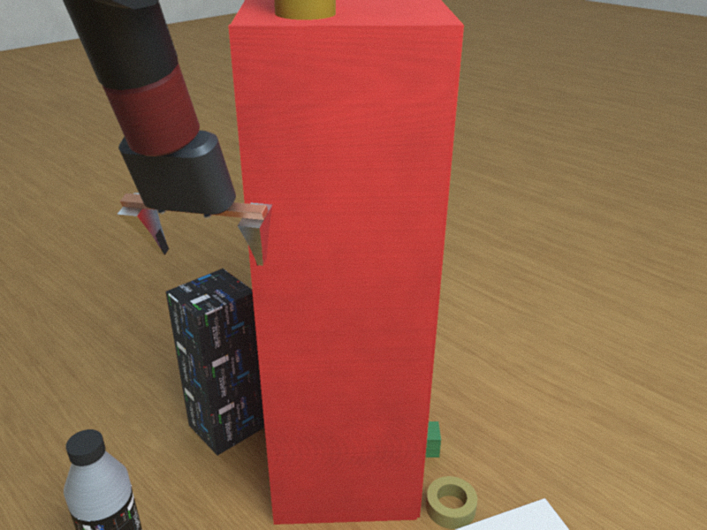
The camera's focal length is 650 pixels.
What distance separates pixel (241,352) from the camera? [m] About 0.722 meters
Could you estimate how far pixel (72,187) is from the camera? [m] About 1.401 meters
what's the real distance pixel (254,438) to the bottle at (98,487)
[m] About 0.248 meters
Which is further into the scene, the bottle at (98,487) or pixel (222,334)? Pixel (222,334)
